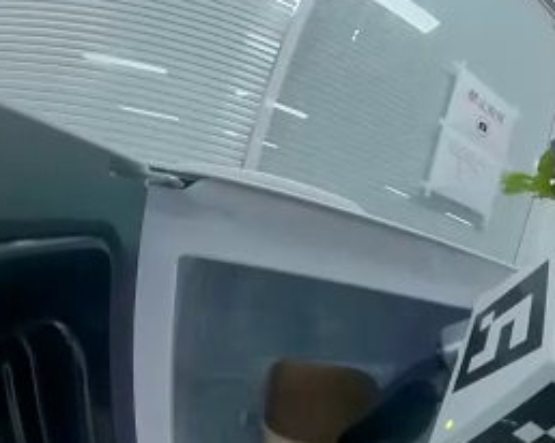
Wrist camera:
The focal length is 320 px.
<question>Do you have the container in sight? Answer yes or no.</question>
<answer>yes</answer>
